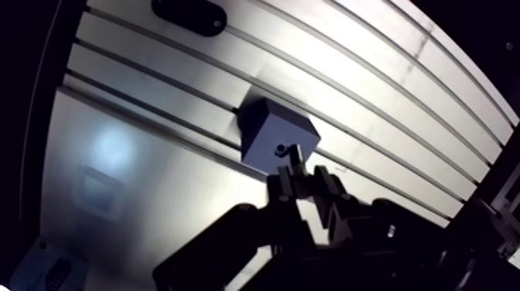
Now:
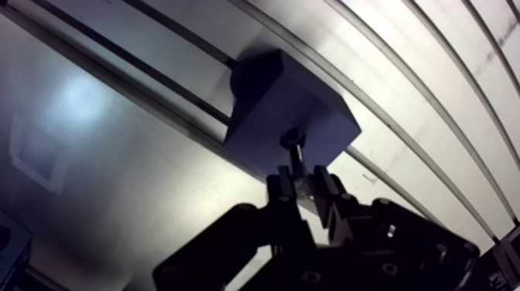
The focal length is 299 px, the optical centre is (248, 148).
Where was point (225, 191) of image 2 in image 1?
[243, 195]
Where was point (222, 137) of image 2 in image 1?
[239, 159]
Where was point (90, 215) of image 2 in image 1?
[143, 234]
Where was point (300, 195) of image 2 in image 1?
moved
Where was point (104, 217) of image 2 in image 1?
[154, 233]
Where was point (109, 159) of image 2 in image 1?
[158, 187]
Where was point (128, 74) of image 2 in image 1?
[167, 126]
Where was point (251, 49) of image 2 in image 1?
[246, 100]
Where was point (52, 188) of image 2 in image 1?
[110, 218]
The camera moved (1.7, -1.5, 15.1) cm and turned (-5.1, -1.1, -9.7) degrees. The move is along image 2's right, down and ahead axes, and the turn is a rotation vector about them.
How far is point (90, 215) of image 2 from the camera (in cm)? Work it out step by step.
Match in image 1: (143, 234)
Lens distortion: too large to triangulate
Estimated depth ≈ 35.7 cm
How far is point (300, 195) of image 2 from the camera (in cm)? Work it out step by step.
Match in image 1: it moved, so can't triangulate
Estimated depth ≈ 17.2 cm
